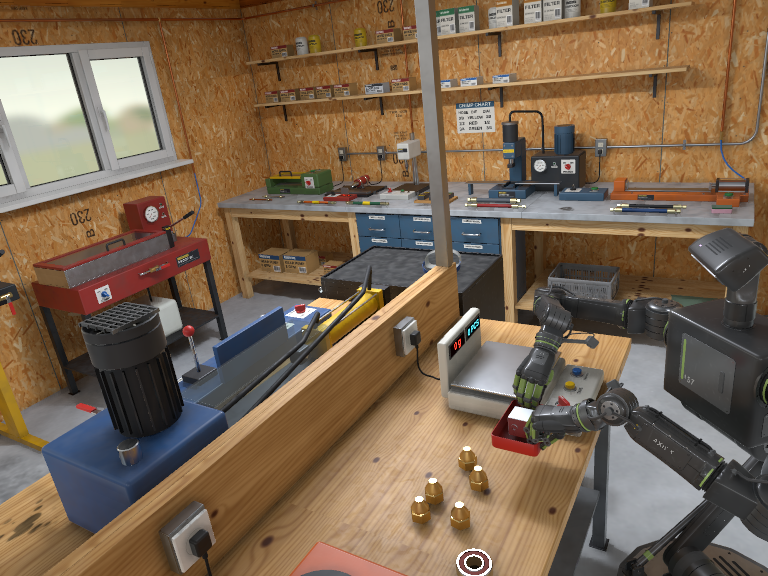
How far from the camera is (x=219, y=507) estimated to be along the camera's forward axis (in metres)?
1.21

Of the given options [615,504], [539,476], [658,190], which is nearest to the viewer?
[539,476]

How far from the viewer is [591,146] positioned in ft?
12.90

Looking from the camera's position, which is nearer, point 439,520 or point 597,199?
point 439,520

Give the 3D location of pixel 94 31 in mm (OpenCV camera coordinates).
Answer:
(-1948, -1726, 3884)

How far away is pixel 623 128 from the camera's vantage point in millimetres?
3807

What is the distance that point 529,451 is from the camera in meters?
1.29

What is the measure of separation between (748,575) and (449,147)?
340.5 cm

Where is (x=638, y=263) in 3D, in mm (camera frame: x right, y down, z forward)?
(1799, -173, 4080)

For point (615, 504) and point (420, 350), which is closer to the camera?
point (420, 350)

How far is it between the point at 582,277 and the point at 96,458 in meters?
3.40

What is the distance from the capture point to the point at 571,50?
379.0 cm

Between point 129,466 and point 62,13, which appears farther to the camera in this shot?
point 62,13

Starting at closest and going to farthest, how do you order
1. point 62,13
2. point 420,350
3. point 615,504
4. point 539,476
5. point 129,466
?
point 129,466 → point 539,476 → point 420,350 → point 615,504 → point 62,13

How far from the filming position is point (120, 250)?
3.61 meters

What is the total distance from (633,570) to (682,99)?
9.603ft

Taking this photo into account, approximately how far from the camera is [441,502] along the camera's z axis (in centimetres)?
131.7

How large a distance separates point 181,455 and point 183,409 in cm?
15.5

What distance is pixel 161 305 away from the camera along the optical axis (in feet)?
12.95

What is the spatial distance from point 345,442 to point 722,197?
8.843ft

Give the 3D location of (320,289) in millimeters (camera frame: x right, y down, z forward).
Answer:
(-291, 7, 2647)

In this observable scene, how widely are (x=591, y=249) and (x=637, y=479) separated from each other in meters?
2.06

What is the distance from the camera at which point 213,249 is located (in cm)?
496.9
